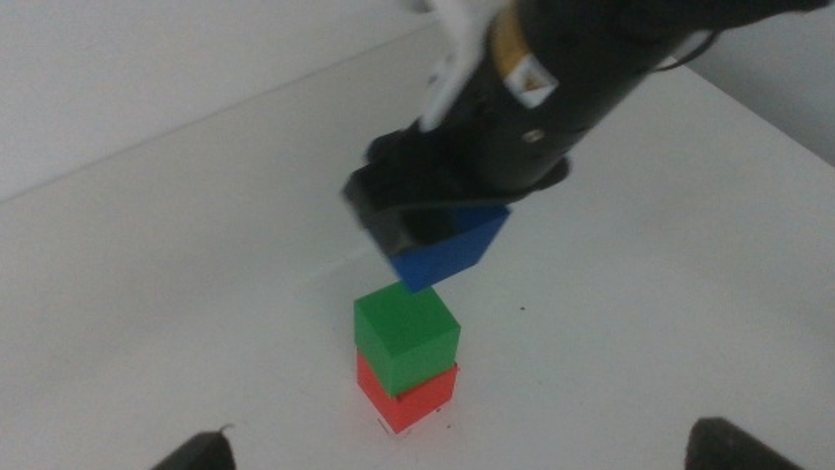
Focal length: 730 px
Judging by the image, how wide do you think the green cube is? A rough figure will do. Answer: 7 centimetres.
